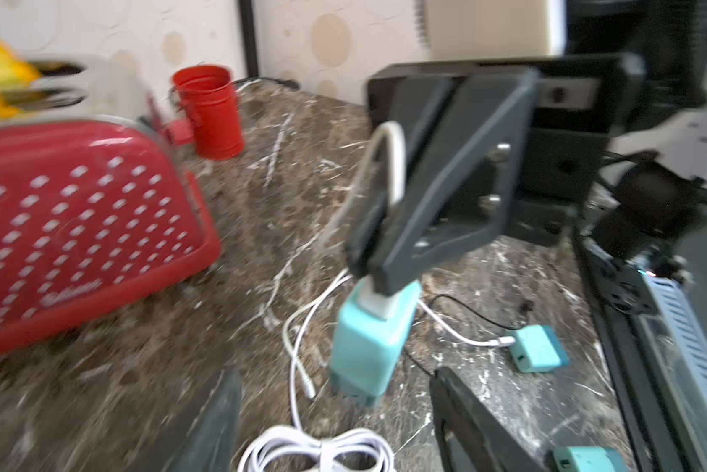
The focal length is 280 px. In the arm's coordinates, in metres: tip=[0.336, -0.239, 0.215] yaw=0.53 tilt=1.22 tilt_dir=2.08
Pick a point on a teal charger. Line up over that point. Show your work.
Teal charger: pixel (365, 352)
Spot straight below the gripper: (322, 451)
Error right in the picture ~ 0.013 m
Error up in the picture ~ 0.010 m
Picture right, in the arm's axes = (cos(yaw), sin(yaw)) = (cos(0.53), sin(0.53)) = (0.863, 0.506)
Picture up, in the arm's axes = (-sin(yaw), cos(yaw)) = (-0.506, 0.863)
Move = error right * picture right + error up * picture up = 0.013 * (0.863, 0.506) + 0.010 * (-0.506, 0.863) = (0.006, 0.015) m
Target = tip + move = (0.336, -0.239) + (0.006, 0.015) = (0.342, -0.224) m
Distance to move = sqrt(0.006**2 + 0.015**2) = 0.016 m
Lined up to begin with (within 0.02 m)? 0.016 < 0.02, so yes
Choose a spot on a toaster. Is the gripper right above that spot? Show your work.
Toaster: pixel (64, 229)
Spot straight below the gripper: (322, 451)
Error right in the picture ~ -0.219 m
Error up in the picture ~ 0.125 m
Picture right, in the arm's axes = (cos(yaw), sin(yaw)) = (cos(0.53), sin(0.53)) = (0.863, 0.506)
Picture up, in the arm's axes = (-sin(yaw), cos(yaw)) = (-0.506, 0.863)
Move = error right * picture right + error up * picture up = -0.219 * (0.863, 0.506) + 0.125 * (-0.506, 0.863) = (-0.252, -0.003) m
Target = tip + move = (0.336, -0.239) + (-0.252, -0.003) = (0.084, -0.242) m
Distance to move = sqrt((-0.252)**2 + (-0.003)**2) = 0.252 m
Lined up (within 0.02 m)? 0.252 >= 0.02, so no
